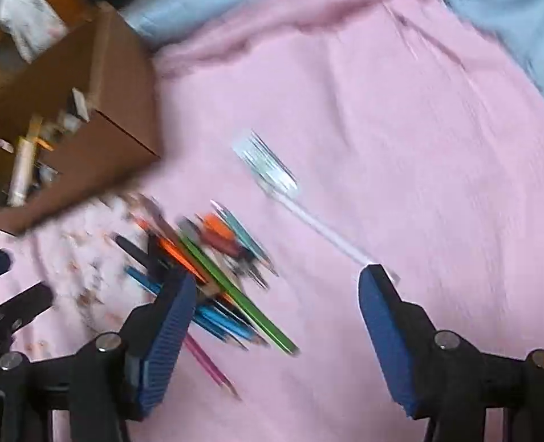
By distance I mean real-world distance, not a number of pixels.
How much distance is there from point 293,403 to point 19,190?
41.4 centimetres

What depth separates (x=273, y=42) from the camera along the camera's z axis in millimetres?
328

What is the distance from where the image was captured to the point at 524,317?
0.550 ft

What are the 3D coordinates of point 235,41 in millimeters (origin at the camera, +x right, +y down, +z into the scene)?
(-41, -196, 348)

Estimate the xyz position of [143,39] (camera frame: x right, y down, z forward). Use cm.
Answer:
(-16.4, -22.5, 38.0)

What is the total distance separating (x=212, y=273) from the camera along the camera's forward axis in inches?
10.54

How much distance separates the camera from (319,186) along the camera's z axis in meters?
0.264

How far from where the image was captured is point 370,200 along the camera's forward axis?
0.245 m

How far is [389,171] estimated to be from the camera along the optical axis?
0.811 feet

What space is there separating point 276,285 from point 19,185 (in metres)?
0.373

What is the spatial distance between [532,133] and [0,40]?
119.8 cm

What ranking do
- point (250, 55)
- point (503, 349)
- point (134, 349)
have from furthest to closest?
point (250, 55)
point (503, 349)
point (134, 349)

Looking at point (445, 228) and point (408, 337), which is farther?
point (445, 228)

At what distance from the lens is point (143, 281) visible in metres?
0.288

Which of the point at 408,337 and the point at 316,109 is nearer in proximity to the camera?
the point at 408,337

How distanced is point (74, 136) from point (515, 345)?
0.371m

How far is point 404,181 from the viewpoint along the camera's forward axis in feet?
0.785

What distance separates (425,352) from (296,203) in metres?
0.191

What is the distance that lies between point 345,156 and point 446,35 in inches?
5.97

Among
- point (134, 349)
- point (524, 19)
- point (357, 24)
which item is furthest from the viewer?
point (357, 24)

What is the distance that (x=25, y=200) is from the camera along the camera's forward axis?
1.101 ft

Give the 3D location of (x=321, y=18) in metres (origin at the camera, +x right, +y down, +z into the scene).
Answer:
(0.051, -0.208, 0.317)

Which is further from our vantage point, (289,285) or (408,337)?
(289,285)
